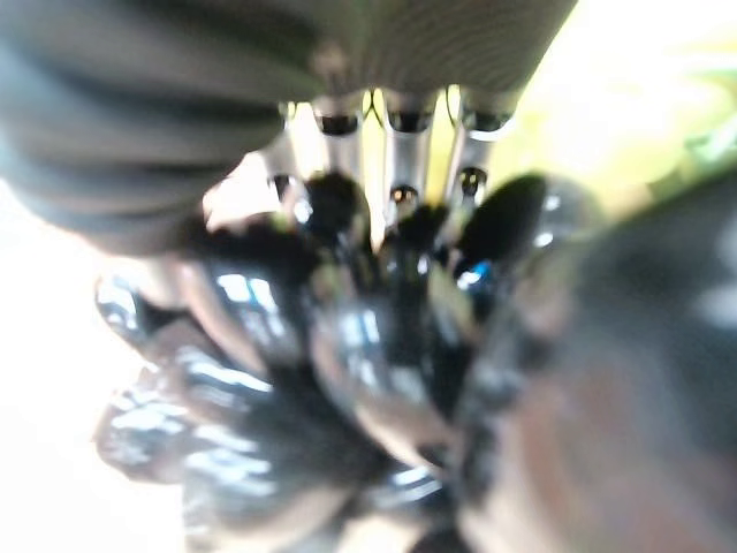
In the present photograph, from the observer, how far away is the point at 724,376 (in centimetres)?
3.5

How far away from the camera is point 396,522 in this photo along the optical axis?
70 mm

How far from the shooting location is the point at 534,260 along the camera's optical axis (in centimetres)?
6.2

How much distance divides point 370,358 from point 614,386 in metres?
0.035

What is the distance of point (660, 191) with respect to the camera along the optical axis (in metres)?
0.103

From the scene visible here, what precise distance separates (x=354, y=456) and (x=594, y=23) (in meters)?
0.130

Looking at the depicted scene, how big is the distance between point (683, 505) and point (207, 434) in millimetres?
69

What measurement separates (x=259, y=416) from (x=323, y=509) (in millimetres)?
22

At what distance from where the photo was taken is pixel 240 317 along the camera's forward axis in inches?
2.74

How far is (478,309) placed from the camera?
0.220ft

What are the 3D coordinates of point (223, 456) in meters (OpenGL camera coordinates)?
(-0.024, -0.030, -0.068)

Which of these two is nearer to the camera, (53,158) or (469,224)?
(53,158)

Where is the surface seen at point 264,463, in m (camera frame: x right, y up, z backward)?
(-0.016, -0.031, -0.068)

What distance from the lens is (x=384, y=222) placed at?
4.88 inches

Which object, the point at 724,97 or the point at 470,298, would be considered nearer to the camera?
the point at 470,298

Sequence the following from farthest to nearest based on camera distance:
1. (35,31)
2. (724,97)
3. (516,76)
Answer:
(724,97)
(516,76)
(35,31)

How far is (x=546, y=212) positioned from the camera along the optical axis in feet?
0.225

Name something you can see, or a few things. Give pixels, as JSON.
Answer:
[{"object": "shiny dark grapes", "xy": [344, 381]}]
